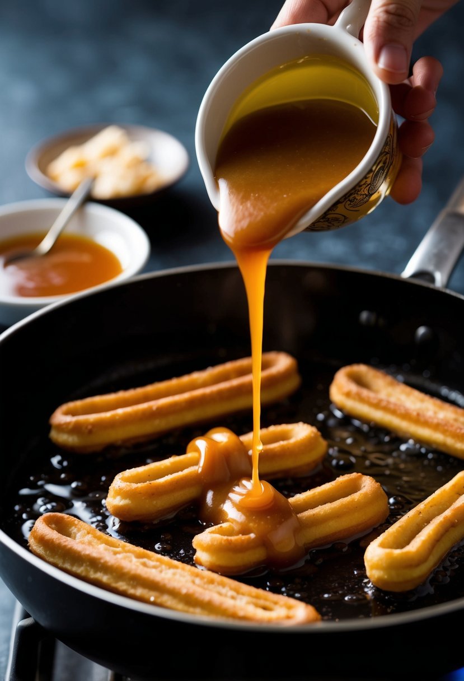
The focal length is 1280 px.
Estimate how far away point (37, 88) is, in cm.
106.4
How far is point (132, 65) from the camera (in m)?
1.10
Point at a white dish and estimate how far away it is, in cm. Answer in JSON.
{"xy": [150, 137], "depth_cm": 92.7}
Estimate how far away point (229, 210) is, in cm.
53.7
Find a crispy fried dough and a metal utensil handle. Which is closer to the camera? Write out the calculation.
Crispy fried dough: pixel (155, 576), depth: about 51.5 cm
Metal utensil handle: pixel (65, 215), depth: about 80.4 cm
Comparison: 51.5 < 80.4
Answer: crispy fried dough
